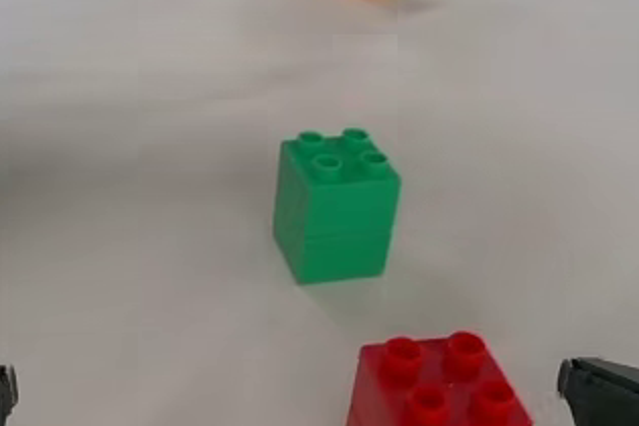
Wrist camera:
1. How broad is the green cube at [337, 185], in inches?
About 1.6 in
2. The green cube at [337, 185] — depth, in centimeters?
About 24.8 cm
